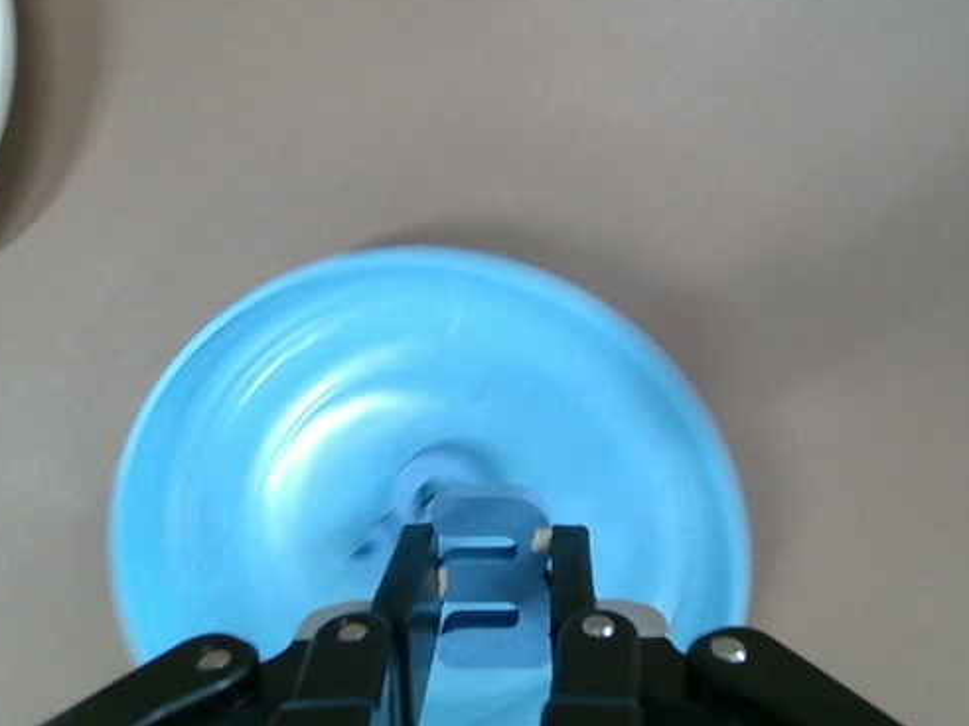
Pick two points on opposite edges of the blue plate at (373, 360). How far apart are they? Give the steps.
Real size ≈ 18.4 cm
Edges: (124, 458), (721, 440)
Size in pixels = √((721 - 124)² + (458 - 440)²) = 597 px
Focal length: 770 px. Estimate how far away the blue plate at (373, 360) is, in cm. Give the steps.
Depth = focal length × real size / size in pixels = 770 × 18.4 / 597 = 23.7 cm
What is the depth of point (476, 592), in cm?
14.7
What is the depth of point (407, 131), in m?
0.245
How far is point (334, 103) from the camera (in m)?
0.245
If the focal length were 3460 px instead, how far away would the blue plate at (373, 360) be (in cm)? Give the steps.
Depth = focal length × real size / size in pixels = 3460 × 18.4 / 597 = 106.6 cm
